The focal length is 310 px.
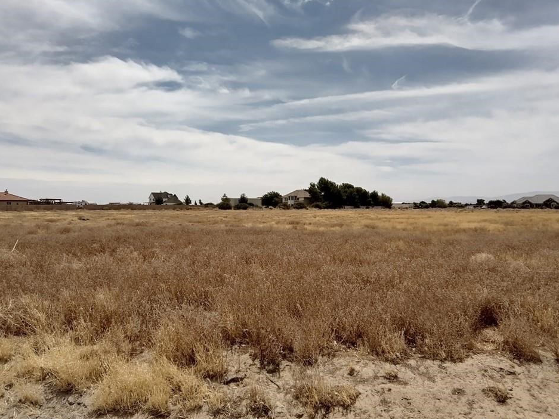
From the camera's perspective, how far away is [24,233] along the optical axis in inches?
640

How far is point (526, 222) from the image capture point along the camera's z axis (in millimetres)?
30184

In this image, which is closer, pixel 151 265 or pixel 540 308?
pixel 540 308

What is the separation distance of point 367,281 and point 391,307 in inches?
70.5

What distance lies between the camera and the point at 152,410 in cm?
299

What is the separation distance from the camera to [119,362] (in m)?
3.52

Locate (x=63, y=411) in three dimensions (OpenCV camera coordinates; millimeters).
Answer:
(-2115, 1985, 3073)

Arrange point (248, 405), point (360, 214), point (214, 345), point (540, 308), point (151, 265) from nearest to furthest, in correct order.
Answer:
point (248, 405)
point (214, 345)
point (540, 308)
point (151, 265)
point (360, 214)

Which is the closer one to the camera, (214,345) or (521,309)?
(214,345)

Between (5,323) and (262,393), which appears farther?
(5,323)

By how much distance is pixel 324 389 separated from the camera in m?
3.07

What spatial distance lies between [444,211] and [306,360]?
251ft

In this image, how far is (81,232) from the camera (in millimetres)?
16240

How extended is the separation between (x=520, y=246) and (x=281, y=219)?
2576 cm

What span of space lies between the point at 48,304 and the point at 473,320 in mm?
6432

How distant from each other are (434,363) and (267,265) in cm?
471

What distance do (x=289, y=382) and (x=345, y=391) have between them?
1.99 ft

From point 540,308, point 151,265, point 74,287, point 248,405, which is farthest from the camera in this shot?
point 151,265

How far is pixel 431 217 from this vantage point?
40.9m

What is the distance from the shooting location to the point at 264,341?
394 centimetres

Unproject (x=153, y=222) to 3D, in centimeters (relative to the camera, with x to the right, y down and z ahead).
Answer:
(-1145, 118, 2827)

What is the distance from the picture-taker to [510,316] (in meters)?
4.32

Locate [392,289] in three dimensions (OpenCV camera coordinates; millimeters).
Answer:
(2019, 1451, 5673)
